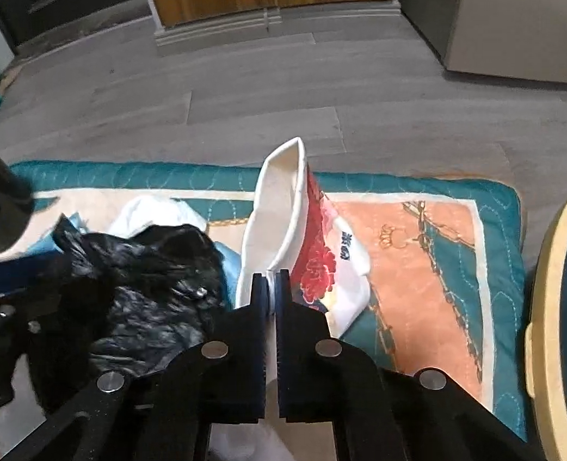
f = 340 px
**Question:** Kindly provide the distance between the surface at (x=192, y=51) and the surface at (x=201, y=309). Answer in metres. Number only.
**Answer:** 0.807

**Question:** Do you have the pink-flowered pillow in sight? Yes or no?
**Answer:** no

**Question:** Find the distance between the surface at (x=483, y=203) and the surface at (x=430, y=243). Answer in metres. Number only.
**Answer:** 0.054

